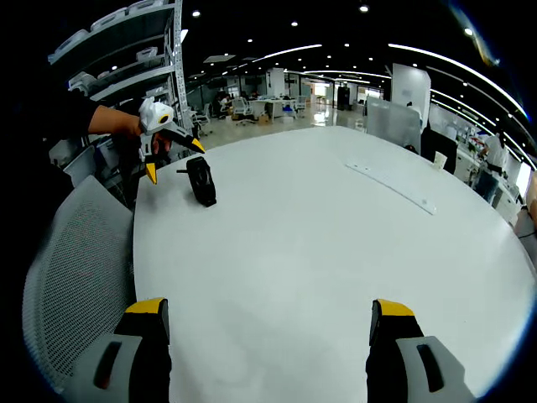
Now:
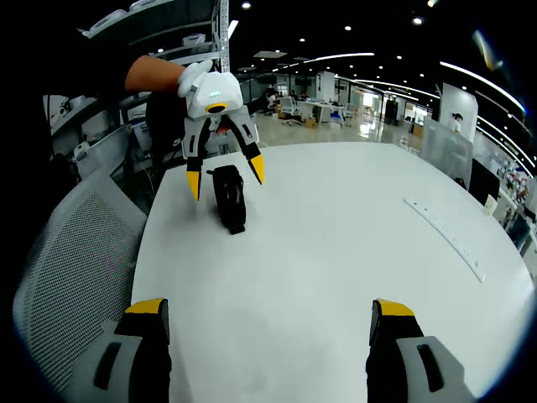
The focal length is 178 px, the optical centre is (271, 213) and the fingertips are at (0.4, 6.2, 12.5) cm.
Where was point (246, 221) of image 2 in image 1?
[217, 196]
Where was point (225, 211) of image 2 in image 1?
[199, 191]
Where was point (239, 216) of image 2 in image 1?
[210, 193]
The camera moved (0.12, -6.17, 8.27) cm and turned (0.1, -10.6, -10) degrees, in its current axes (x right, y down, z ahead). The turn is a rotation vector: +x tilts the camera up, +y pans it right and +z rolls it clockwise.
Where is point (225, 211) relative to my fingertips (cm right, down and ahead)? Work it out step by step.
Same point in image 1: (199, 191)
Lens distortion: too large to triangulate
Depth ~ 27.7 cm
Right of the camera ~ -7.4 cm
Down from the camera ~ -0.3 cm
From the fingertips = (right, down, depth) - fingertips = (-7.4, -0.3, 27.7) - (0.4, 6.2, 12.5) = (-7.8, -6.5, 15.2) cm
Between the fingers? no
